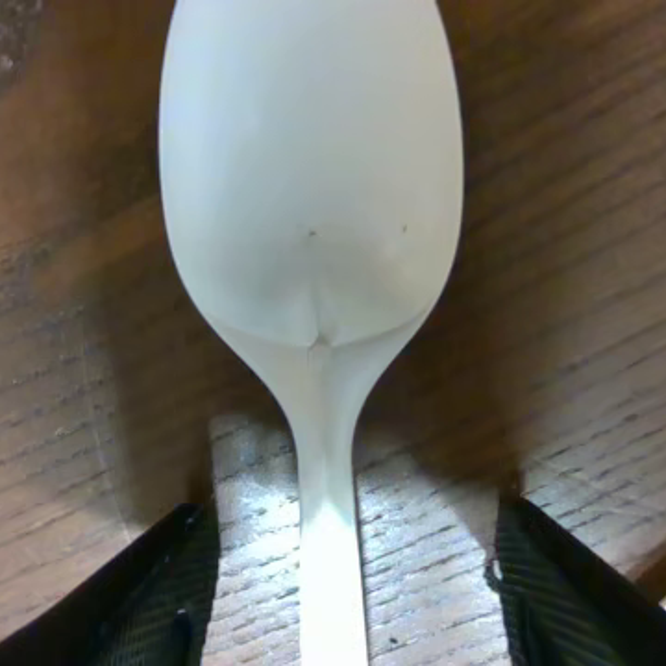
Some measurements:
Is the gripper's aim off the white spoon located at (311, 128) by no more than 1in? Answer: No.
